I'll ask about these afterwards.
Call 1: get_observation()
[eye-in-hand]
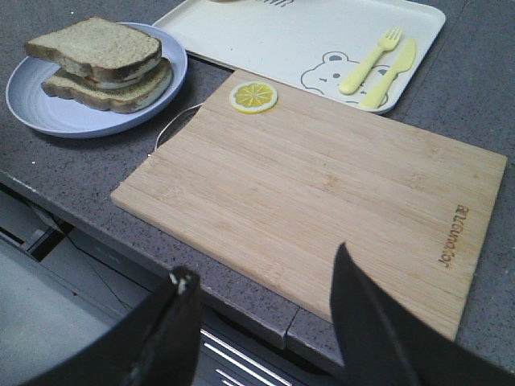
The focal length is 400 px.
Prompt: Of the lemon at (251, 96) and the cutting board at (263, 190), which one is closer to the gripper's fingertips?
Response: The cutting board

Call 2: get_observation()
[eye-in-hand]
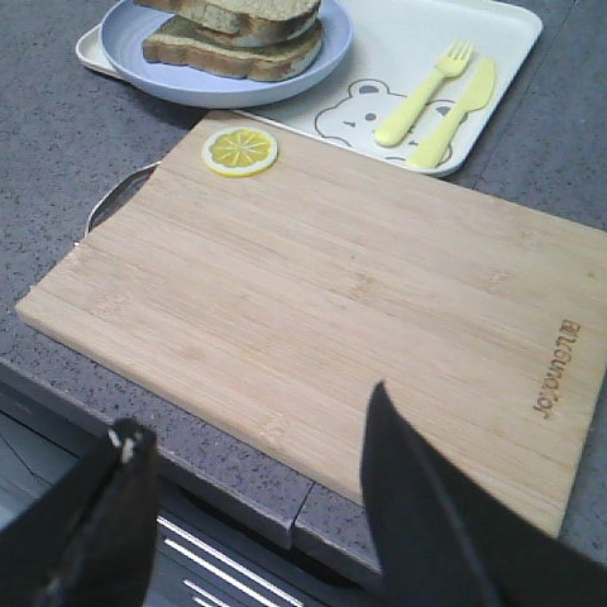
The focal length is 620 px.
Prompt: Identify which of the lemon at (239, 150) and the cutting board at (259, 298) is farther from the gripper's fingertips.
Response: The lemon

